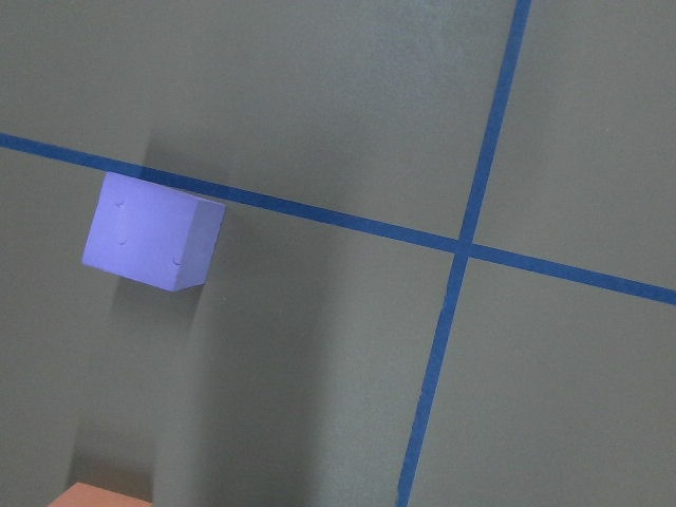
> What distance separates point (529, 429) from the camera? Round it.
35 cm
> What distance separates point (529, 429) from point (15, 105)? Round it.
45 cm
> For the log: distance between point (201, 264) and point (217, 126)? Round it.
10 cm
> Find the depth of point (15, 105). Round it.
37 cm
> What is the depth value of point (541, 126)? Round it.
35 cm
